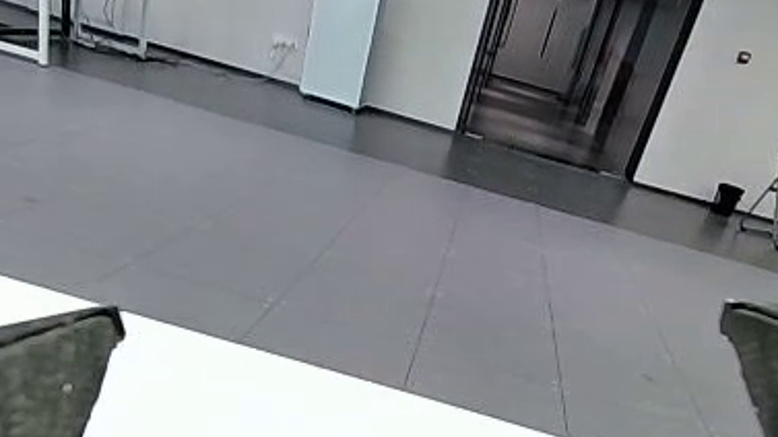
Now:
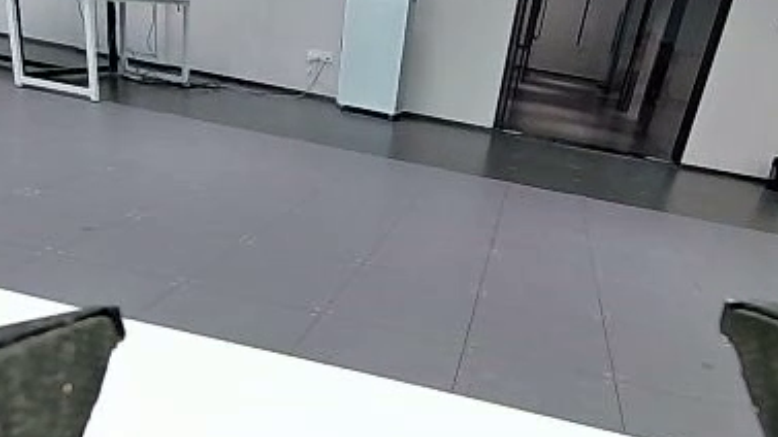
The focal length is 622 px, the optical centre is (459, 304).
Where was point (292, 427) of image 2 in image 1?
[275, 430]
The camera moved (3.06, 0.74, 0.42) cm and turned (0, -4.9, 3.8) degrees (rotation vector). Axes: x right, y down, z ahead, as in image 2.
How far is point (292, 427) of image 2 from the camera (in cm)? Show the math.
Match in image 1: (275, 430)
Lens distortion: small
With the camera's turn undone = (275, 430) rotated by (0, 4.9, -3.8) degrees = (340, 437)
Parallax in x = 340 - 292 = 48 px
Pixels from centre = 340 - 459 = -119 px
Depth = (focal length × move right - pixels from centre × move ahead) / parallax = (622 × 3.06 - (-119) × 0.42) / 48 = (1903.32 - (-49.98)) / 48 = 1953.3 / 48 = 40.7 cm
